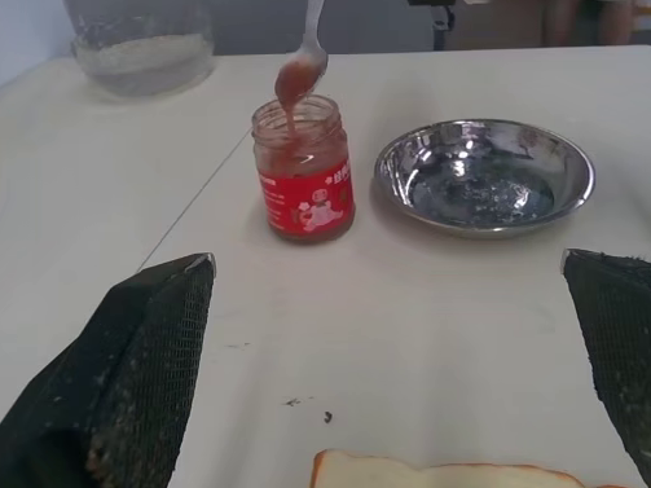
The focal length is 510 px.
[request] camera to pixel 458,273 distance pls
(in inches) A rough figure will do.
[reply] 11 inches.
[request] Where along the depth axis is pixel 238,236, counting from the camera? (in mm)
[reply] 339 millimeters.
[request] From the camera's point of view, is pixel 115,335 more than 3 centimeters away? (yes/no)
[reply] Yes.
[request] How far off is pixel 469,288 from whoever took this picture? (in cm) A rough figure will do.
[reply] 28 centimeters.
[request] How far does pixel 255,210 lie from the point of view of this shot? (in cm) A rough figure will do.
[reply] 36 centimeters.
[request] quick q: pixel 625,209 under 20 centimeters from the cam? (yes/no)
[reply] No.
